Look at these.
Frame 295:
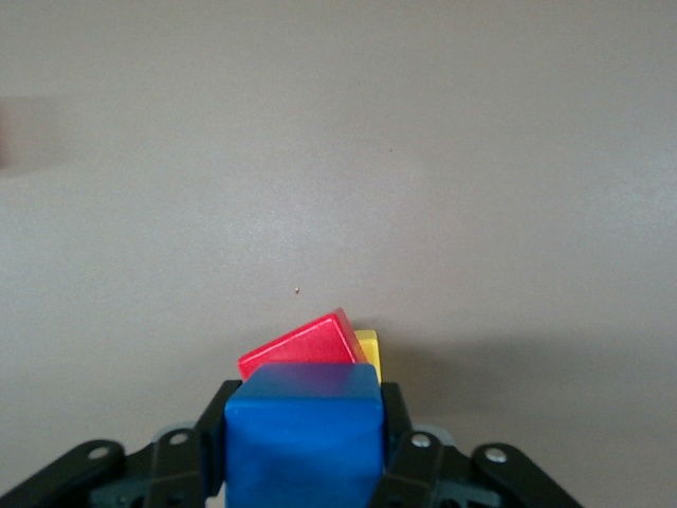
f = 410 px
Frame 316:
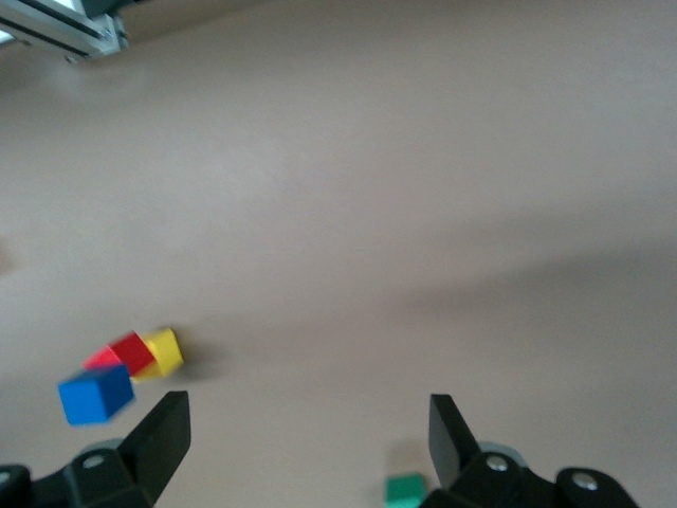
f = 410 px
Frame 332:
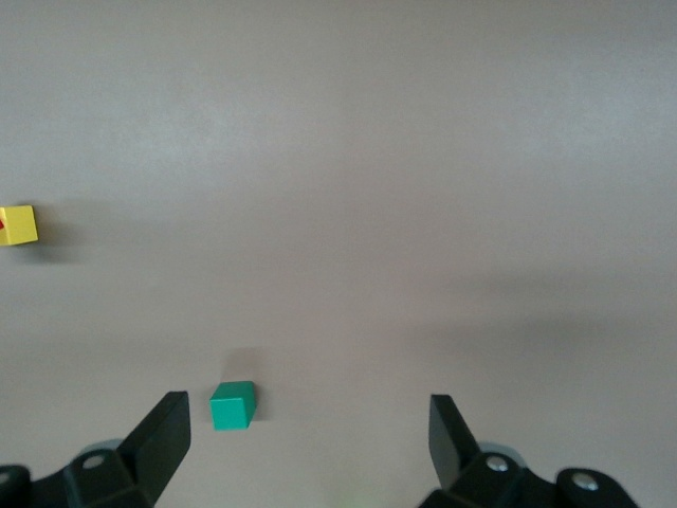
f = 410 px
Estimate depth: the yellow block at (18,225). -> approximately 54.7 cm
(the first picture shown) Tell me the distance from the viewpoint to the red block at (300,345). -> approximately 18.2 cm
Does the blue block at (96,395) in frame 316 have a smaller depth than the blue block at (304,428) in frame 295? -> no
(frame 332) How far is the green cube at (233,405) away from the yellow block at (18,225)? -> approximately 38.0 cm
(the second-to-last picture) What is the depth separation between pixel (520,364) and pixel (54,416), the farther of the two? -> approximately 10.8 cm
